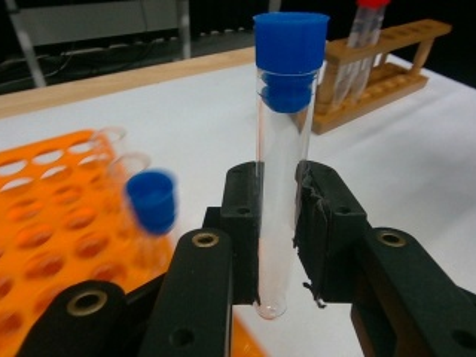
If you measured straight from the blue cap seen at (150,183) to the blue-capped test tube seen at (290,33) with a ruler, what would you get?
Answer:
about 6.9 cm
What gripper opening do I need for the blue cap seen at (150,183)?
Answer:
about 1.3 cm
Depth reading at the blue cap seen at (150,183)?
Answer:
about 10.6 cm
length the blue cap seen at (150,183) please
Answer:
about 2.1 cm
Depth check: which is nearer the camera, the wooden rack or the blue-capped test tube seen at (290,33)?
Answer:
the blue-capped test tube
